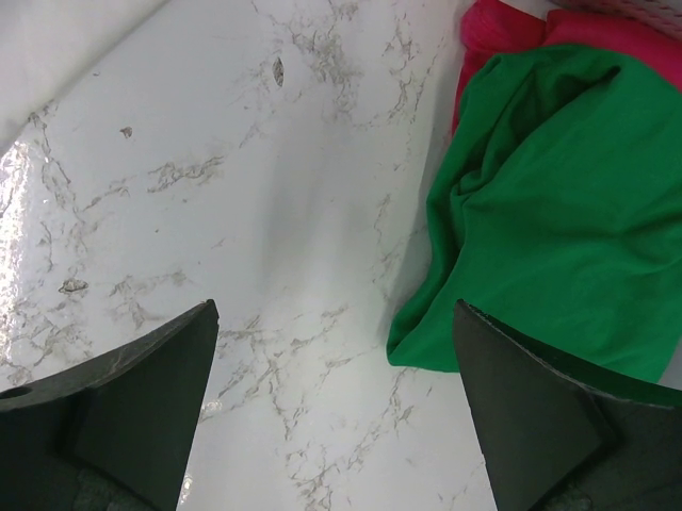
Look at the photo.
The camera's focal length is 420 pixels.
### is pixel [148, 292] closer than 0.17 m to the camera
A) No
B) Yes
A)

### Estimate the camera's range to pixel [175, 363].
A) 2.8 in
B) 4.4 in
B)

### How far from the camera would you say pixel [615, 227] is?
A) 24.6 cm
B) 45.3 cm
A)

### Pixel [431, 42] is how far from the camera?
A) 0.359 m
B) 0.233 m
B)

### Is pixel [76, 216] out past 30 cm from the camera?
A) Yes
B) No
B)

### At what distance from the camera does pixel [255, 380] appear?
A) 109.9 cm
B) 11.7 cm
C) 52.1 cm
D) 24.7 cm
D)

